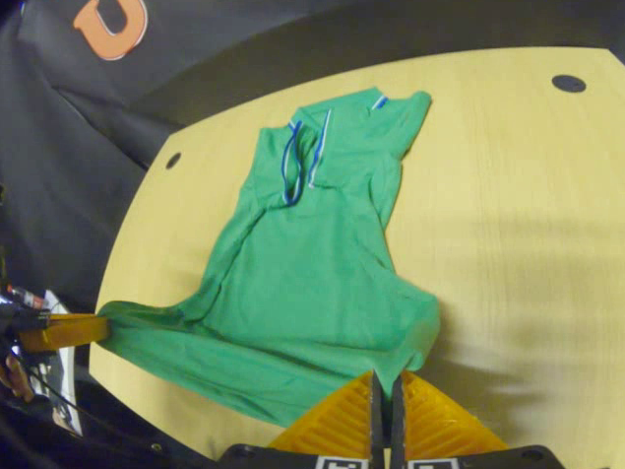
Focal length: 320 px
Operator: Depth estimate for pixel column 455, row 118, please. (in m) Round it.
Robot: Roughly 0.37 m.
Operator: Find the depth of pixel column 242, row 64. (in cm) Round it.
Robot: Close to 56 cm.
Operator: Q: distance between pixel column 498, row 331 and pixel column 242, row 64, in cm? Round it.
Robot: About 68 cm apart.
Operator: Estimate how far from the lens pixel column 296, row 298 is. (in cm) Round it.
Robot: Maybe 33 cm.
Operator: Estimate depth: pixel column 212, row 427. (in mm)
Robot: About 312 mm from the camera.
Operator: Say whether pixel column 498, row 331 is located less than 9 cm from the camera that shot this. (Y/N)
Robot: N
